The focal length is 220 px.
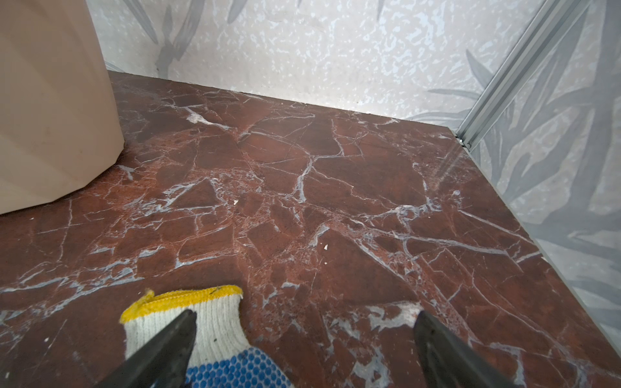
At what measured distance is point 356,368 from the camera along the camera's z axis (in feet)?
0.494

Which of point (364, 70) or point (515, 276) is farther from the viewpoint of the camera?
point (364, 70)

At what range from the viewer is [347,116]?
0.389m

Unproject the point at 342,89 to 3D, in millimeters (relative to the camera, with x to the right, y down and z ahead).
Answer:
(75, -190, 419)

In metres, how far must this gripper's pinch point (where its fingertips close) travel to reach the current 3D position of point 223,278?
0.107

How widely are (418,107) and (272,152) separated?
1.065ft

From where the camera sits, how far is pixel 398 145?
353 mm

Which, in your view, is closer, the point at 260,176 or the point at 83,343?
the point at 83,343

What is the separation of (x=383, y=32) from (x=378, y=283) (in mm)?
370

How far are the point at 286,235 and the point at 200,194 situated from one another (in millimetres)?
100

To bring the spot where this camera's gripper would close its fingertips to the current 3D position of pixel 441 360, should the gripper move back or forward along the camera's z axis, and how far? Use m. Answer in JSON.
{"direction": "back", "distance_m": 0.018}

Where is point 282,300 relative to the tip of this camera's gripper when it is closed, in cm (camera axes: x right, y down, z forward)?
(-1.7, 2.7, 7.9)

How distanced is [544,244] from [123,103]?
2.081 ft

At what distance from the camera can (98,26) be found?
370 mm

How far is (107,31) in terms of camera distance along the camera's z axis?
37.4 cm

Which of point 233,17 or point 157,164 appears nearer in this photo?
point 157,164

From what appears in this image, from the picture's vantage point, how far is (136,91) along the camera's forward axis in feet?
1.136

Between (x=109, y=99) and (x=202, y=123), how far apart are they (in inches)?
4.31

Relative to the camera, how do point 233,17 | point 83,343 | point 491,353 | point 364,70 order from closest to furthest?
point 83,343 → point 491,353 → point 233,17 → point 364,70

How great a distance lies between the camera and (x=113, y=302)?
6.19 inches

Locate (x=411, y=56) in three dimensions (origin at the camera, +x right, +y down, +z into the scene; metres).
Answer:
(0.190, -0.225, 0.380)

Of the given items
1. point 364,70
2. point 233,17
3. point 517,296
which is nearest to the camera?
point 517,296

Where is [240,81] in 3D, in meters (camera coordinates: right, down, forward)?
(-0.120, -0.202, 0.416)

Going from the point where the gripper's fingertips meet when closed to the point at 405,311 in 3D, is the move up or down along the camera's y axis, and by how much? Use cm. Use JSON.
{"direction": "down", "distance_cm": 4.0}

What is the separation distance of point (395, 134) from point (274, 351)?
0.348 meters

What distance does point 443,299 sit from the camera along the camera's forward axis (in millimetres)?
194

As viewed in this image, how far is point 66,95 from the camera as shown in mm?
169
